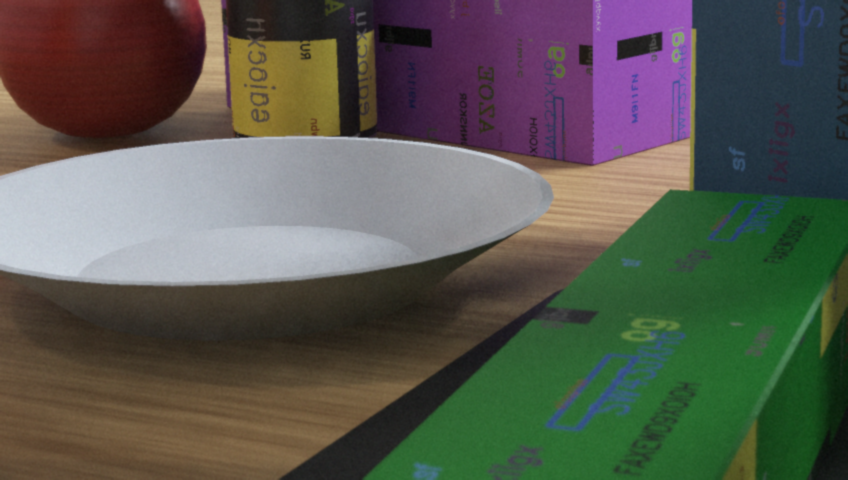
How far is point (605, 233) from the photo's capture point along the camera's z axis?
49.7 cm

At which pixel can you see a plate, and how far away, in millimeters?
(256,231), 494 millimeters

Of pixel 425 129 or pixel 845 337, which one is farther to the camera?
pixel 425 129

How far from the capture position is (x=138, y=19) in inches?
24.29

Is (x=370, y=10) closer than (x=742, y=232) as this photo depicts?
No

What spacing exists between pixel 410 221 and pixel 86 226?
0.092 m

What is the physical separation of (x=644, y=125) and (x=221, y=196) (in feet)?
0.554

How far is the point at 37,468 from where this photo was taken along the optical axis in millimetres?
335

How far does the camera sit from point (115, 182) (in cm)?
50.3

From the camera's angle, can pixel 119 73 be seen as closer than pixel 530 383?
No

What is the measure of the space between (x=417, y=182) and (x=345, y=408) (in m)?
0.147

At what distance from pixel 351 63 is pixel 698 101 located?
21.2 centimetres

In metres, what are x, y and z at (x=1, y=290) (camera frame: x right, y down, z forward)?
(-0.113, 0.014, 0.456)

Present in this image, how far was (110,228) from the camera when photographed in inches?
19.14

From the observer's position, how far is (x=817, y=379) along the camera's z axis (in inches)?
12.16

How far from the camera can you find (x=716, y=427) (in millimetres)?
246

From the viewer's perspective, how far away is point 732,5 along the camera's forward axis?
0.402 metres

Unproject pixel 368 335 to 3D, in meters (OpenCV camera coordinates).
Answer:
(-0.013, 0.023, 0.411)
